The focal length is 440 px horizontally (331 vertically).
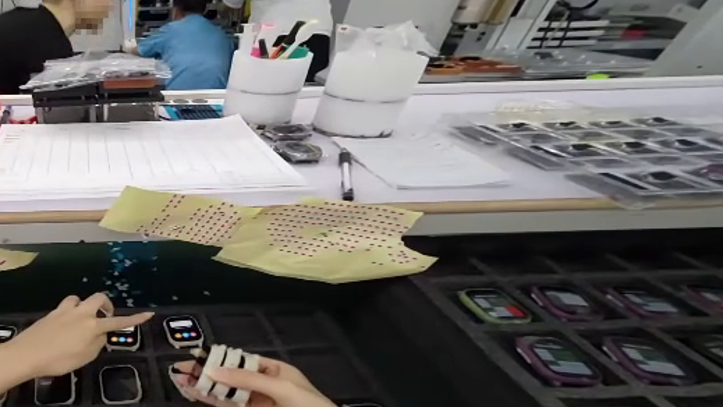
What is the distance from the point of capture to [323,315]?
581 millimetres

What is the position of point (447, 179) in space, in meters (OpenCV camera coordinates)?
(0.068, -0.028, 0.509)

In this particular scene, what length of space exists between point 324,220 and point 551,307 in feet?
0.746

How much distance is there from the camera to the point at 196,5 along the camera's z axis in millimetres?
2147

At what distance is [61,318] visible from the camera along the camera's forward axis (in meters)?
0.337

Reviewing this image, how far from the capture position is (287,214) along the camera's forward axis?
0.408m

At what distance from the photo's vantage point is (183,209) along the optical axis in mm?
354

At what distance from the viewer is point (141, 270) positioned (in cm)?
59.2

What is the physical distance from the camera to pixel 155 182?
376 millimetres

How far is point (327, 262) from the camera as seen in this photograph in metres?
0.470

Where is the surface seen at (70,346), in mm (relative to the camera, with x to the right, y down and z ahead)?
(-211, 160, 311)

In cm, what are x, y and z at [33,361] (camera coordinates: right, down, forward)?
(-22.4, 16.6, 27.7)

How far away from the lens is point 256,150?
484 mm

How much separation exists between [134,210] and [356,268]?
232mm
